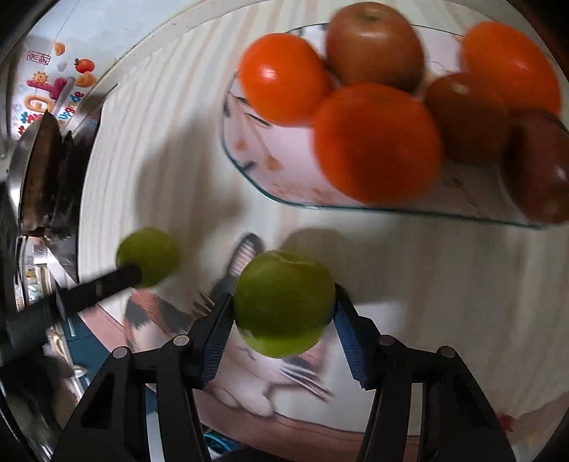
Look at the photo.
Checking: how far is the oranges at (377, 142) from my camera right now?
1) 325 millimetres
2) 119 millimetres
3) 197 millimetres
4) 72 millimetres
4) 72 millimetres
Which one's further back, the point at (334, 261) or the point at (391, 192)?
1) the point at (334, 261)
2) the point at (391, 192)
1) the point at (334, 261)
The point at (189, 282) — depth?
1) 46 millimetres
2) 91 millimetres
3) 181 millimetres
3) 181 millimetres
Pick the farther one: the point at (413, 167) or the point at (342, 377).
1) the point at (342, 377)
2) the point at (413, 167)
1) the point at (342, 377)
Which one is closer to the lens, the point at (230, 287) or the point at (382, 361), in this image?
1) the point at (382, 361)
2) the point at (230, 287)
1) the point at (382, 361)
